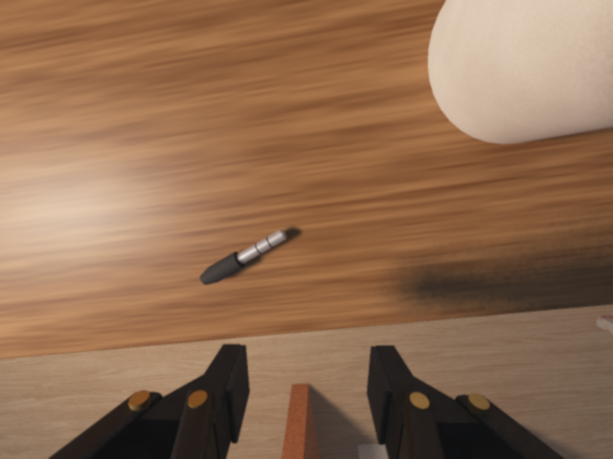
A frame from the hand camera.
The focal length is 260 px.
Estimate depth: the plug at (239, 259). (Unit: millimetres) 145 millimetres
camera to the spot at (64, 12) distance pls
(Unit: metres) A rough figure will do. 0.13 metres
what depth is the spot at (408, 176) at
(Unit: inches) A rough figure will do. 5 inches
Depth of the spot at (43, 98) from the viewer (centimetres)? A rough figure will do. 14 centimetres
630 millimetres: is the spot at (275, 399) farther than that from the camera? yes
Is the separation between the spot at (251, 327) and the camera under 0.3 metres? yes
